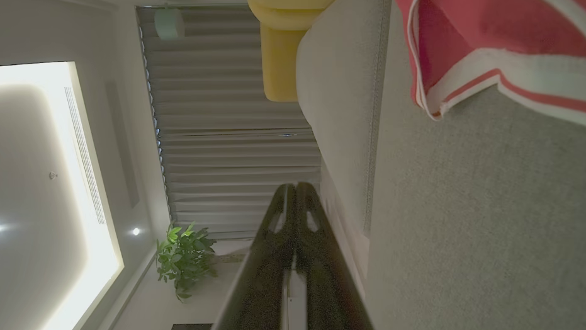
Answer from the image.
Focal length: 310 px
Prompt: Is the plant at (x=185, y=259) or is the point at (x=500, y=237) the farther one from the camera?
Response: the plant at (x=185, y=259)

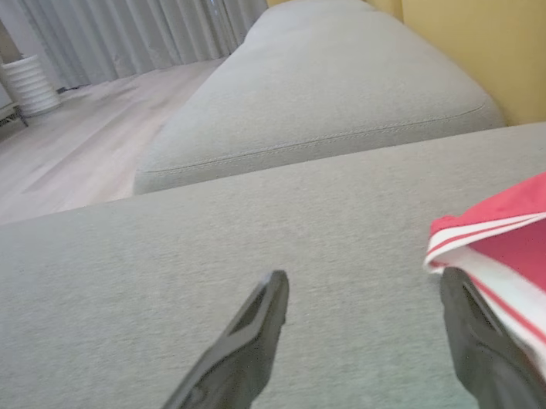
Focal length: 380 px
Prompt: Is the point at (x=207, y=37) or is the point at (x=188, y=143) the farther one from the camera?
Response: the point at (x=207, y=37)

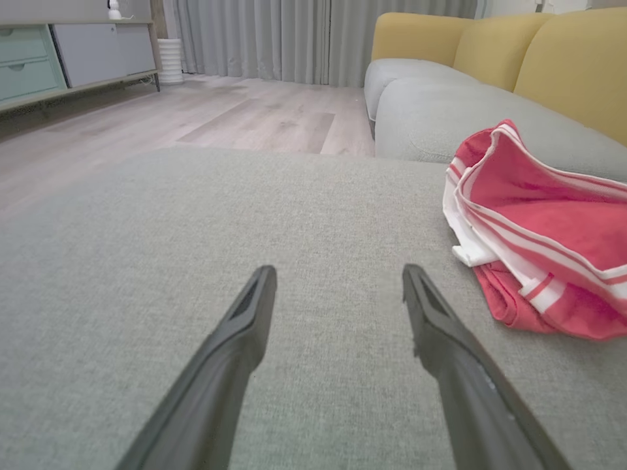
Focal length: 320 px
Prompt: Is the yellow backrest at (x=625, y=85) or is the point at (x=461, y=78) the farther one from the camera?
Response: the point at (x=461, y=78)

